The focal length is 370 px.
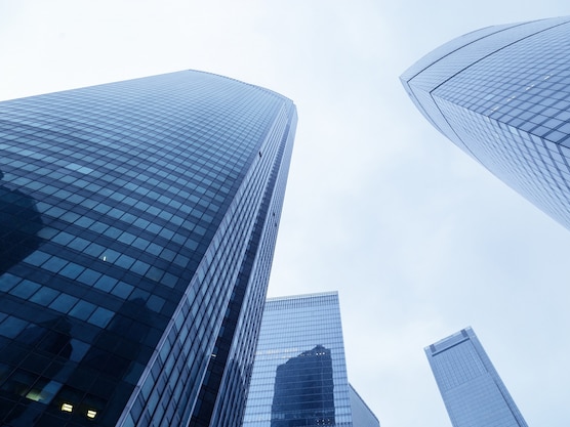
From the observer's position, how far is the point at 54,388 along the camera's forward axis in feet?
75.0

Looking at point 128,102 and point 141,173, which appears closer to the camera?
point 141,173

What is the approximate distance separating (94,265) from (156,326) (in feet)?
26.7

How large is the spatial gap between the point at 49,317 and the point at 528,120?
51.8 meters

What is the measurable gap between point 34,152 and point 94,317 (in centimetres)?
2942

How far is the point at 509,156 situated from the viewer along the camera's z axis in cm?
5835

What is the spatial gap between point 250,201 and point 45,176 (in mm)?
35138

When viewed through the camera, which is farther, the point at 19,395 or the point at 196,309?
the point at 196,309

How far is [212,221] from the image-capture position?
158ft

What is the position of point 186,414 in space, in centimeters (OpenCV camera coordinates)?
(-916, 1862, 3476)

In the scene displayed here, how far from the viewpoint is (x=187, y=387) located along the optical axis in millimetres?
34758

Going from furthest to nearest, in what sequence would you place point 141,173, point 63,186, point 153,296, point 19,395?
point 141,173 > point 63,186 > point 153,296 > point 19,395

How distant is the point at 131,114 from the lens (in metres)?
71.1

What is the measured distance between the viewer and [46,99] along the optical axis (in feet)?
229

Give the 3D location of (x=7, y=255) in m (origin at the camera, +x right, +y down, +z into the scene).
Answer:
(-21.87, 3.32, 30.04)

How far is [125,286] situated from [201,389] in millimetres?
22794

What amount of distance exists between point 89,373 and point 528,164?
56.6 m

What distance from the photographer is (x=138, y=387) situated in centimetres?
2540

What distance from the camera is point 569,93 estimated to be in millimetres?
42879

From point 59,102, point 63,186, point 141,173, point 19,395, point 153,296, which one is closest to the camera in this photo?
point 19,395

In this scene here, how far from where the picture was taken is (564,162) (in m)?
37.6

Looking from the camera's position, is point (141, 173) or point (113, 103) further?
point (113, 103)

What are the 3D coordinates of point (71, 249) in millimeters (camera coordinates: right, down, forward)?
(-18843, 3169, 33399)
